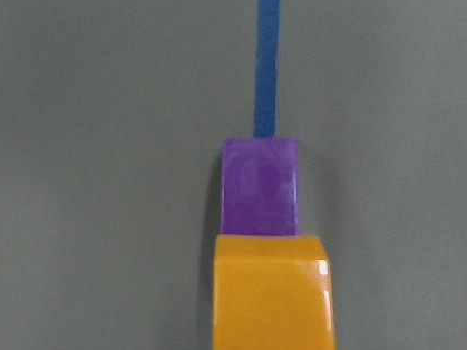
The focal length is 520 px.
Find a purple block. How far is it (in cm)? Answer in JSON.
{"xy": [260, 167], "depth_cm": 20.5}
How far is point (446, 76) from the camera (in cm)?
22.5
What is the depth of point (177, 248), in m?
0.24
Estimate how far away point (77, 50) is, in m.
0.24
